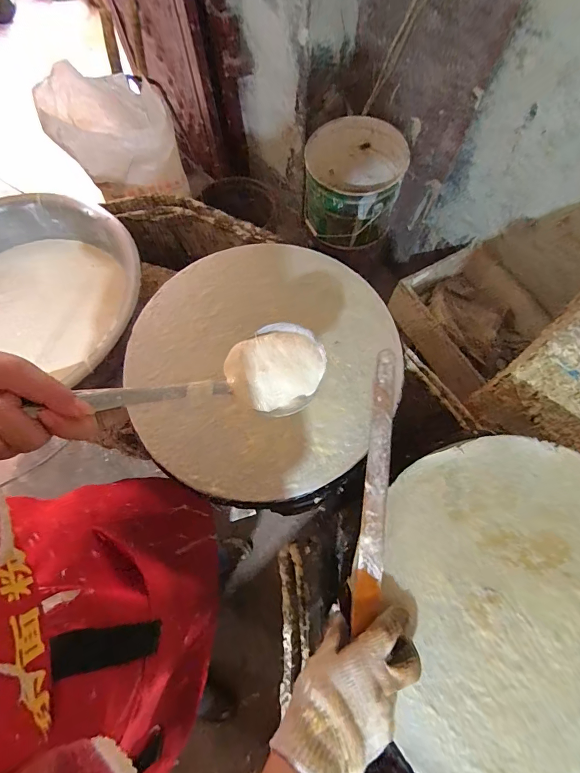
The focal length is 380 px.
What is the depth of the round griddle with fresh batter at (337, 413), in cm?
53.1
